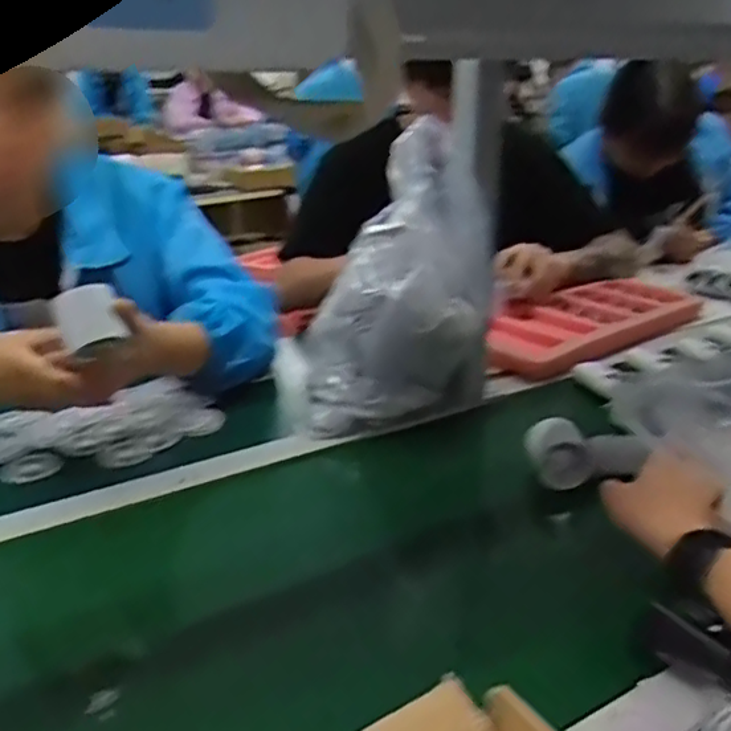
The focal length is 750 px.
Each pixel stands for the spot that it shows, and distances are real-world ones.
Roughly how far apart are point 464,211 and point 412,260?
4.11 inches

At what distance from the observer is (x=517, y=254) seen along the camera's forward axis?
1.136 meters

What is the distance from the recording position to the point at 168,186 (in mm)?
983

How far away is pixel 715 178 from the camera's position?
4.659ft

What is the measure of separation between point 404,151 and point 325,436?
315mm

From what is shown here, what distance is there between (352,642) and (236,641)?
128 mm

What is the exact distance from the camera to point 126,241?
969mm

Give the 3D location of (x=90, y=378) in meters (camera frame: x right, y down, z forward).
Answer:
(-0.267, 0.012, 0.727)

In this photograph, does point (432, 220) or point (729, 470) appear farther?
point (432, 220)

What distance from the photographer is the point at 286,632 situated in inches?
32.48

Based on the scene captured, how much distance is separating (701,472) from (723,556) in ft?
0.455

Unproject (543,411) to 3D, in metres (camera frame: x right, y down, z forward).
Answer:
(0.227, 0.058, 0.954)

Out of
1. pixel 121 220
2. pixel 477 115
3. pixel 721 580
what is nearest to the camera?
pixel 721 580

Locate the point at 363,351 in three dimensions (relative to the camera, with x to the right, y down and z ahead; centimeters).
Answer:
(-0.2, -1.5, 82.8)

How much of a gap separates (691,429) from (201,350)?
50.9 cm

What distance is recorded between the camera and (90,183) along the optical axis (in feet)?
3.082

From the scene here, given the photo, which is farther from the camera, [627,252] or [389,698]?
[627,252]

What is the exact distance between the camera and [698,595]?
479mm

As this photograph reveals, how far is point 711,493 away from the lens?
0.584 m

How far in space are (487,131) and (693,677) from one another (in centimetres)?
54.1

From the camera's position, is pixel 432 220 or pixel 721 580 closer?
pixel 721 580

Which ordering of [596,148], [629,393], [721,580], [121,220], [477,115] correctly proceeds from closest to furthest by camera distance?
[721,580]
[477,115]
[629,393]
[121,220]
[596,148]

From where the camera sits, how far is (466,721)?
1.342 ft
